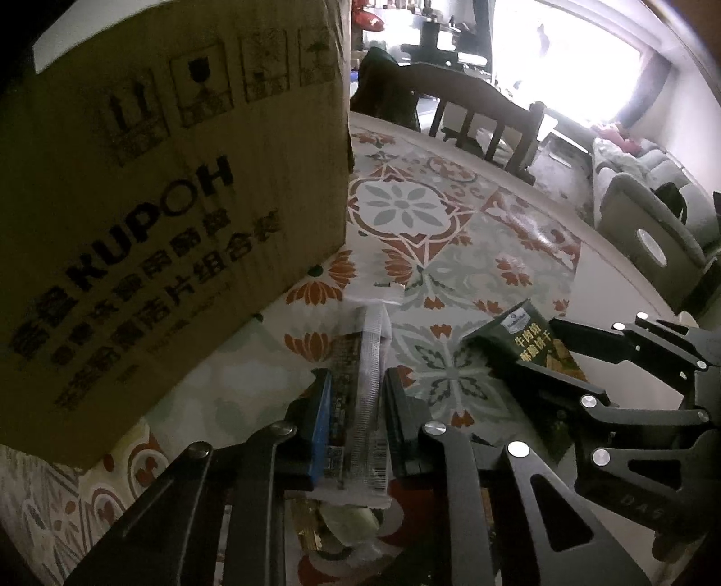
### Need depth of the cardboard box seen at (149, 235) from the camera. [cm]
6.7

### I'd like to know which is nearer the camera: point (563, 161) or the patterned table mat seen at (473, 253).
patterned table mat seen at (473, 253)

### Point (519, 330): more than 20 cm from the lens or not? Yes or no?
No.

